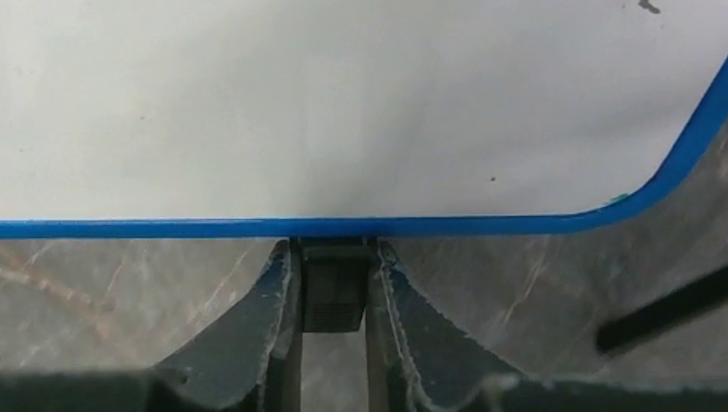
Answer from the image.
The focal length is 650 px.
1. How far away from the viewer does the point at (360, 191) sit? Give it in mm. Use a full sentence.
In camera coordinates, the point at (360, 191) has a depth of 137 millimetres.
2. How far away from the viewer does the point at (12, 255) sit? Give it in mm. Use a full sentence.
In camera coordinates, the point at (12, 255) has a depth of 156 millimetres.
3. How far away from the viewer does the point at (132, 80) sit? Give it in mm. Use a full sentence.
In camera coordinates, the point at (132, 80) has a depth of 114 millimetres.
